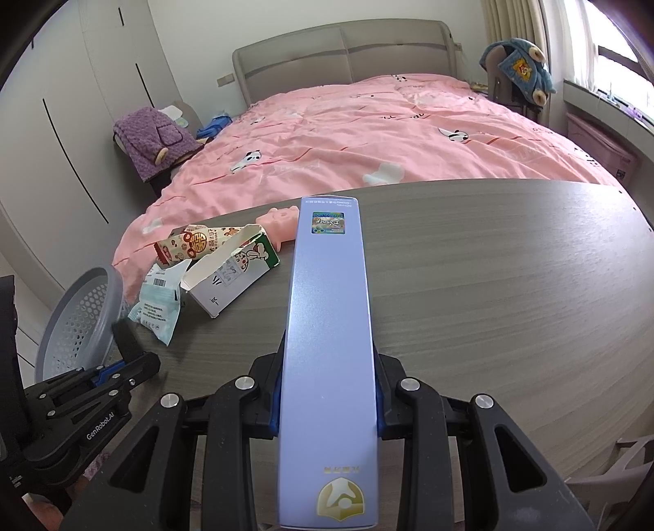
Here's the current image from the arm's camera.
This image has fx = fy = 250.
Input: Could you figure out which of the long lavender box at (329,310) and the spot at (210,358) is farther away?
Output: spot at (210,358)
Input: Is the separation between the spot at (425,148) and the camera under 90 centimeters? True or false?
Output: True.
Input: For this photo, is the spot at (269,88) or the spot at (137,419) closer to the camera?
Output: spot at (137,419)
